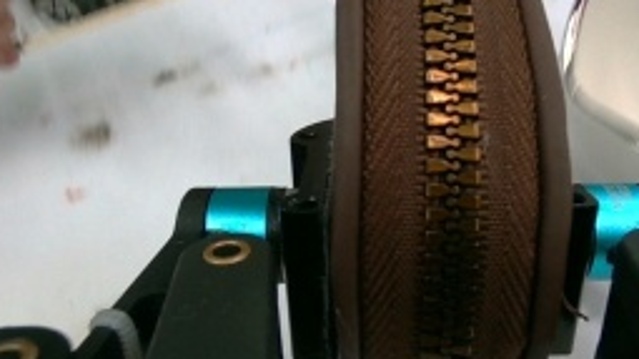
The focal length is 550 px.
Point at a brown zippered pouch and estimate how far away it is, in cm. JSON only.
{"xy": [452, 184], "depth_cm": 6.8}
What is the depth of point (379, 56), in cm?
7.1
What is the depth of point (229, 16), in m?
0.449
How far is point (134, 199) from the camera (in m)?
0.284
